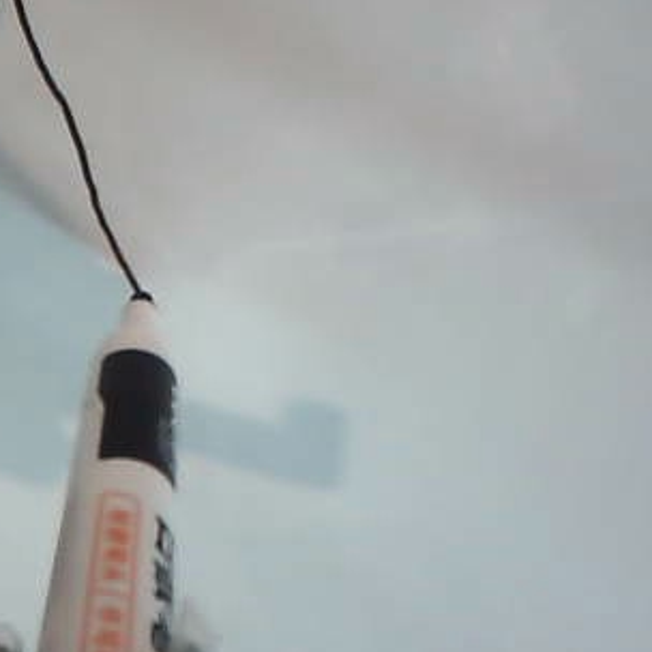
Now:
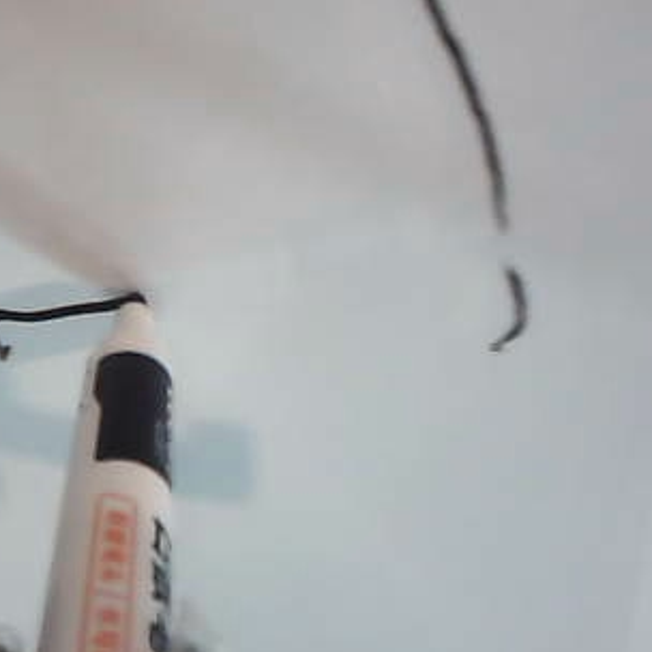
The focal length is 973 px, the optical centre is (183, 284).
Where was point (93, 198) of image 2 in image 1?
[265, 147]
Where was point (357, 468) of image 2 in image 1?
[555, 463]
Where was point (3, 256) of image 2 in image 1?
[155, 209]
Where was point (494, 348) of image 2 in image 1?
out of view
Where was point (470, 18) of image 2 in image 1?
out of view
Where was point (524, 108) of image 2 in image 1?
out of view
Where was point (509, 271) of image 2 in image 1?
out of view
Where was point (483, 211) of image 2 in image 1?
out of view
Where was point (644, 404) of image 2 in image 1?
out of view
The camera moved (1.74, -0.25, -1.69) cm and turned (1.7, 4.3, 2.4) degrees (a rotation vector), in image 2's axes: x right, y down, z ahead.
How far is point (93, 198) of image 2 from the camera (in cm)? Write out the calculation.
Same point in image 1: (265, 147)
Lens distortion: small
Corrected for the turn = (265, 147) rotated by (-1.7, -4.3, -2.4) degrees = (186, 175)
Parallax in x = 186 - 93 = 93 px
Pixels from centre = 186 - 183 = 3 px
Depth = (focal length · move right - pixels from centre · move ahead) / parallax = (973 · 1.74 - 3 · (-1.69)) / 93 = (1693.02 - (-5.07)) / 93 = 1698.09 / 93 = 18.3 cm
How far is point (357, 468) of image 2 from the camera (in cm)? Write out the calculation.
Same point in image 1: (555, 463)
Lens distortion: small
Corrected for the turn = (555, 463) rotated by (-1.7, -4.3, -2.4) degrees = (483, 474)
Parallax in x = 483 - 357 = 126 px
Pixels from centre = 483 - 183 = 300 px
Depth = (focal length · move right - pixels from centre · move ahead) / parallax = (973 · 1.74 - 300 · (-1.69)) / 126 = (1693.02 - (-507)) / 126 = 2200.02 / 126 = 17.5 cm
